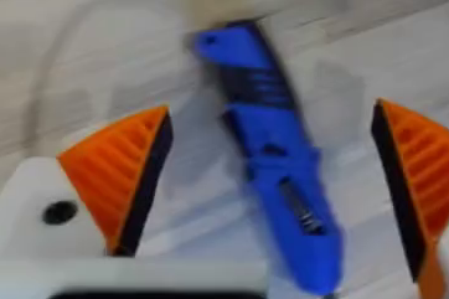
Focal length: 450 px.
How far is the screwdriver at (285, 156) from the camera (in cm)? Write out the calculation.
Physical span ≈ 4.9 cm
Edges: (246, 173), (313, 146)
Span in the image = sqrt((313 - 246)^2 + (173 - 146)^2) = 72 px
Distance from the camera = focal length * physical span / span in the image = 450 * 4.9 / 72 = 30.6 cm
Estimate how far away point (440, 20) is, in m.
0.380
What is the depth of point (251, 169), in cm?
30.8
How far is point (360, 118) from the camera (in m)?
0.364
